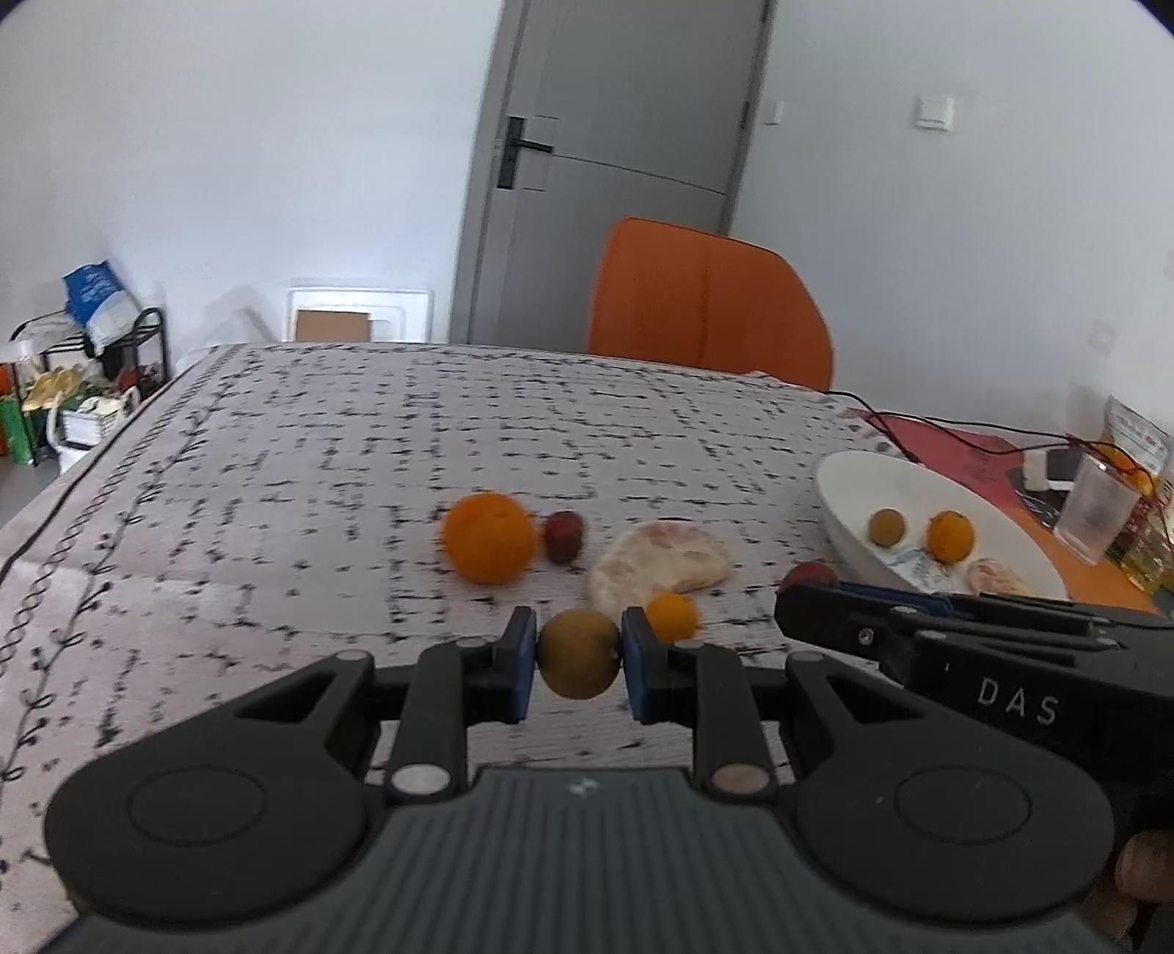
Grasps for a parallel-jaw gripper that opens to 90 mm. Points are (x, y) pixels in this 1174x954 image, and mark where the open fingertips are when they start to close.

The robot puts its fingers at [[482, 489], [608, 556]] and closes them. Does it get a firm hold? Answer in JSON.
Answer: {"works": false, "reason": "misses"}

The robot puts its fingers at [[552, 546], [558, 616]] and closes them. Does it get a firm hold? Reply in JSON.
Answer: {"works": false, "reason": "slips"}

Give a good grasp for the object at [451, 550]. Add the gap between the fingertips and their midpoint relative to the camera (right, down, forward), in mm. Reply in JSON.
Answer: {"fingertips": [[431, 514], [559, 596]], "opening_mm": 80, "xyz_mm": [-42, 28, 247]}

